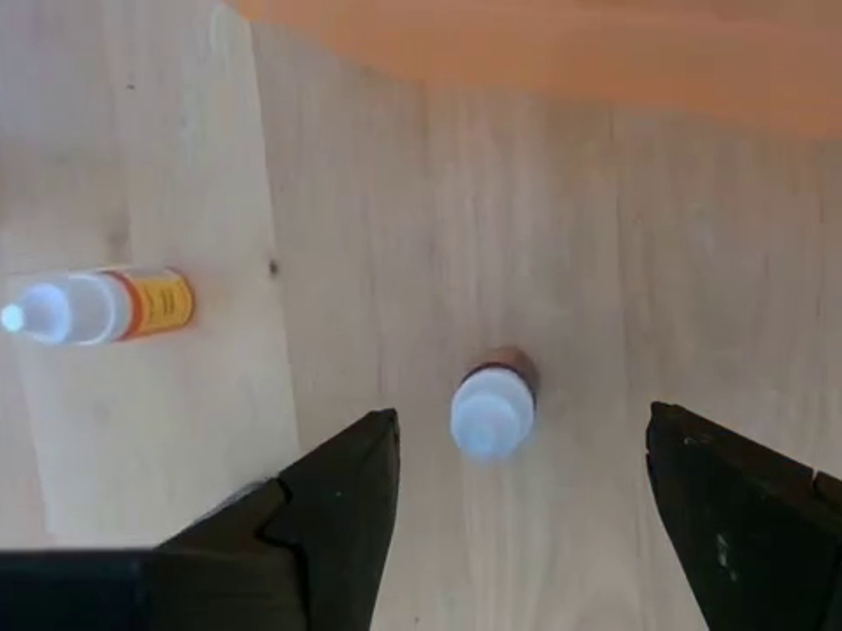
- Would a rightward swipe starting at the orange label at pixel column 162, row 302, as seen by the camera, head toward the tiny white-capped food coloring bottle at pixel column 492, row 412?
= yes
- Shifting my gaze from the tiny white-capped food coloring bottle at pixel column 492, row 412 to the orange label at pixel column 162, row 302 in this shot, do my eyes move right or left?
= left
